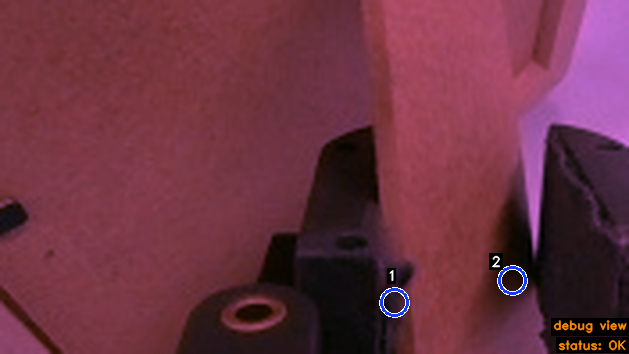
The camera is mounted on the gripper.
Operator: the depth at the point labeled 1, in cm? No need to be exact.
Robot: Approx. 7 centimeters.
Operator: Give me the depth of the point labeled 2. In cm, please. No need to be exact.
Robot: Approx. 10 centimeters.
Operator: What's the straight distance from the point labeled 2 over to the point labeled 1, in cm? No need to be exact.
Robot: Approx. 3 centimeters.
